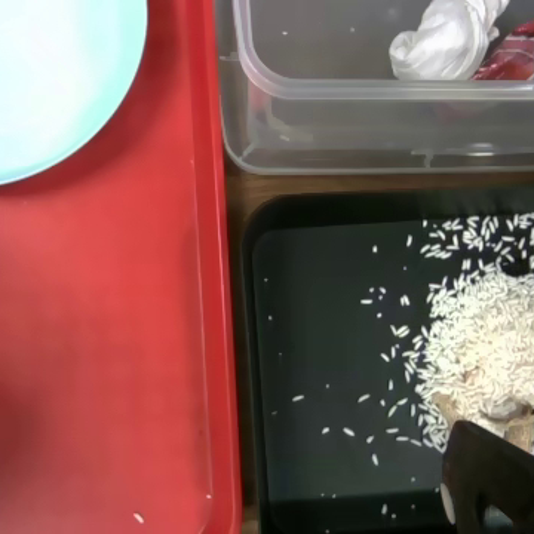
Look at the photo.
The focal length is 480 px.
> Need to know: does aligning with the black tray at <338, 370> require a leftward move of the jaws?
No
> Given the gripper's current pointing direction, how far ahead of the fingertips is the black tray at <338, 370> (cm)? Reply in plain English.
Projected onto the approach axis, the distance from the fingertips to the black tray at <338, 370> comes to 14.1 cm.
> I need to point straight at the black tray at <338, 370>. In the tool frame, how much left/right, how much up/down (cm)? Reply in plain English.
The in-plane displacement from the gripper axis to the black tray at <338, 370> amounts to 6.7 cm right and 8.8 cm down.
